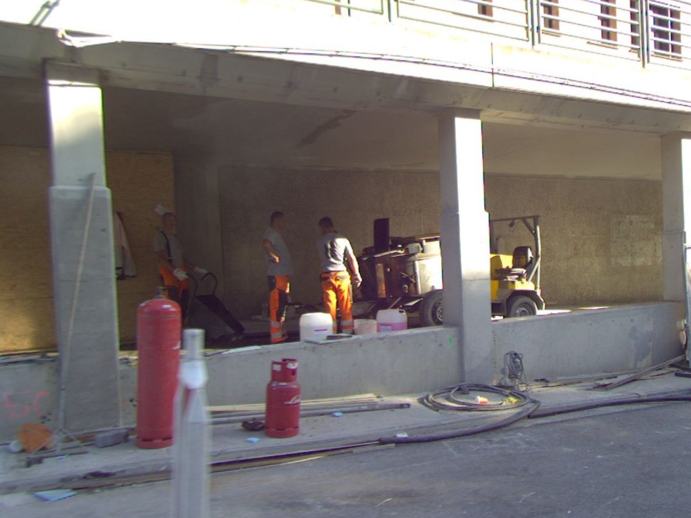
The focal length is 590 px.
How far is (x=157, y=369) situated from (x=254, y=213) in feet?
20.6

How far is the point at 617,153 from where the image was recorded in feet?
37.6

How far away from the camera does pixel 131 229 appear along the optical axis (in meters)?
9.41

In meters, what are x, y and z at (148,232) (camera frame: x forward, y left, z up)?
(9.51, 2.95, 0.38)

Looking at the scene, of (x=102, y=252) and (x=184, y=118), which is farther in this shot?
(x=184, y=118)

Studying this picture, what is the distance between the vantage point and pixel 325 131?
883cm

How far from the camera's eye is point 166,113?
25.0 ft

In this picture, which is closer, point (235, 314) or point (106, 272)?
point (106, 272)

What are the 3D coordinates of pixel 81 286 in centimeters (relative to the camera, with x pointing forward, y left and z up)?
(538, 222, -23)

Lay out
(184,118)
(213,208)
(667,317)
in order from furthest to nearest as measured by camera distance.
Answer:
(213,208), (667,317), (184,118)

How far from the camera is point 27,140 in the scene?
8.83 m

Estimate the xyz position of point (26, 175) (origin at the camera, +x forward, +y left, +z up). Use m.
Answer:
(8.92, 4.38, 1.11)

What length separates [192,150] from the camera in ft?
32.9

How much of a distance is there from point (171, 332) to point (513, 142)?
711cm

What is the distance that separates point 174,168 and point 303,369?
549cm

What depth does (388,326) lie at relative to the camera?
23.4 feet

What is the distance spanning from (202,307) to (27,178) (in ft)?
9.71

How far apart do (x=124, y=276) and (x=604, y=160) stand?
9.64 m

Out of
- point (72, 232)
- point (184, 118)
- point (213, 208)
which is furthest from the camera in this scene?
point (213, 208)

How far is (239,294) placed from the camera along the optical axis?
10773mm

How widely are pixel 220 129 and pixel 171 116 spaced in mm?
858

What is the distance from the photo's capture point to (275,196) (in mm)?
11049

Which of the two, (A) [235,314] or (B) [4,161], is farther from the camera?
(A) [235,314]
